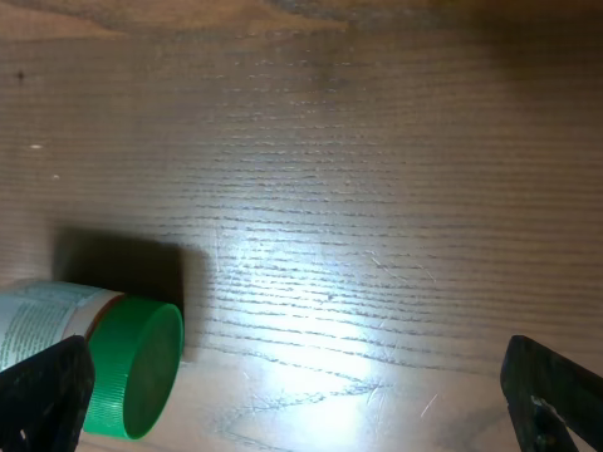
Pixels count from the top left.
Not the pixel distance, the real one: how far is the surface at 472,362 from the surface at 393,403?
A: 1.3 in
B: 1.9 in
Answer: B
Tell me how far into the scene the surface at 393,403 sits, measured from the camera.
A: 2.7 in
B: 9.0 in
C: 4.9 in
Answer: B
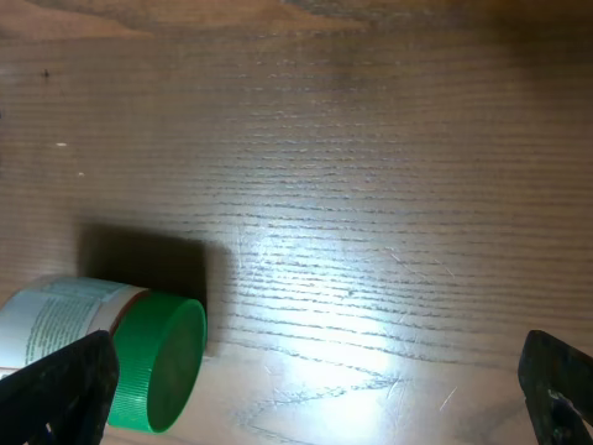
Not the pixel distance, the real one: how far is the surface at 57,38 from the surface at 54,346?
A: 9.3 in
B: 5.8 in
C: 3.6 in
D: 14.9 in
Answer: B
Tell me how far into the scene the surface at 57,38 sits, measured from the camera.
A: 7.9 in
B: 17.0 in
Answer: A
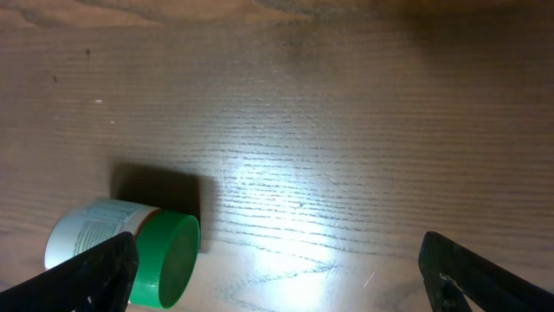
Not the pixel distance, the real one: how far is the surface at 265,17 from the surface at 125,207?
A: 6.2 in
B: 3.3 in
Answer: A
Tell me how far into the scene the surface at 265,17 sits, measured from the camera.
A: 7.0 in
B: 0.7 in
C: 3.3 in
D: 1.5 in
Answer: A
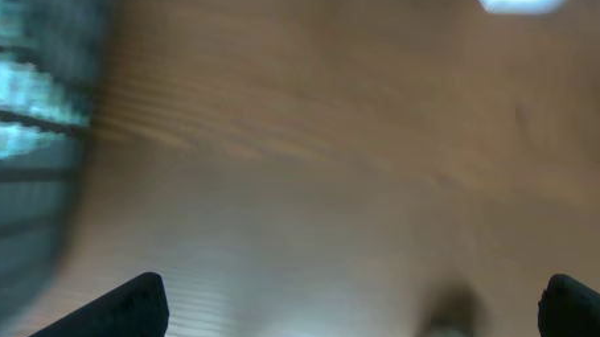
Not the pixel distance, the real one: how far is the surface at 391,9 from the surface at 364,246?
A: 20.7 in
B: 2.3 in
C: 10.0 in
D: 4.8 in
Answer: C
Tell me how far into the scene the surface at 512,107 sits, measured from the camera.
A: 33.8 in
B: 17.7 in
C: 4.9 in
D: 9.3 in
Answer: B
